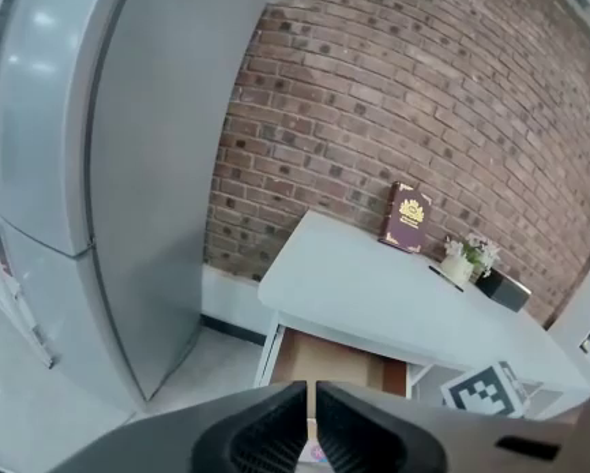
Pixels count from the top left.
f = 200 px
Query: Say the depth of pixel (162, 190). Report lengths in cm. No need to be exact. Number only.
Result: 50
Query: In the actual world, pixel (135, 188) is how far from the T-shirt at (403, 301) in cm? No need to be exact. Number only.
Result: T-shirt not found.
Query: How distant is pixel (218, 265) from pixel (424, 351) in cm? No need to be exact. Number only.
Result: 90
